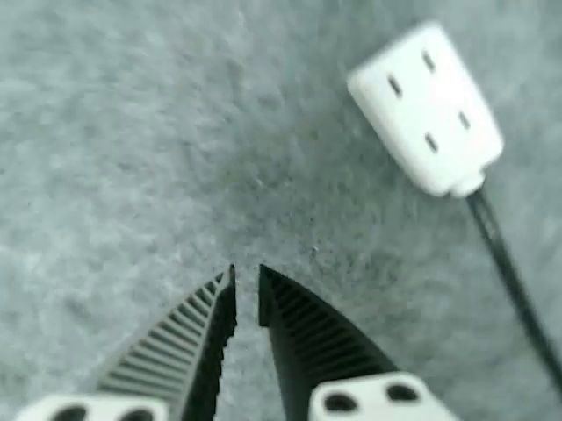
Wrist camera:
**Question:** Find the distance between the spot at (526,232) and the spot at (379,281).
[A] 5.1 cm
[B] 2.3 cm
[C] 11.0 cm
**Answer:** A

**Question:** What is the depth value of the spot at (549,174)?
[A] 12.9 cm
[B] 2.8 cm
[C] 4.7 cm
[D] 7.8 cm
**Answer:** A

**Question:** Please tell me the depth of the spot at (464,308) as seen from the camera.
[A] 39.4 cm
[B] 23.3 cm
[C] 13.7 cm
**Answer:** C

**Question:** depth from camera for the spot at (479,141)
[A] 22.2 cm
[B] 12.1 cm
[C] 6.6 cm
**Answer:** B

